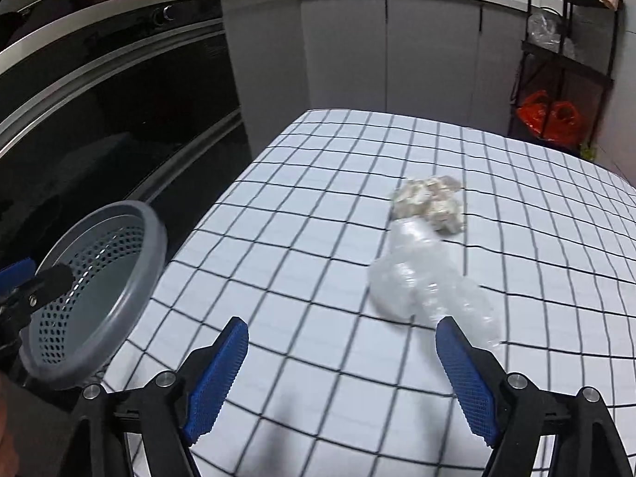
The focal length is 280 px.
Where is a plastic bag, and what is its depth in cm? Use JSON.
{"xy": [413, 279], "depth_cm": 18.3}
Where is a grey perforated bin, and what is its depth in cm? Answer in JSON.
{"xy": [113, 252], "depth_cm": 34.0}
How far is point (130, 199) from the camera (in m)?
0.455
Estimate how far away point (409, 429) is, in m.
0.146
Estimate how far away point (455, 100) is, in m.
0.956
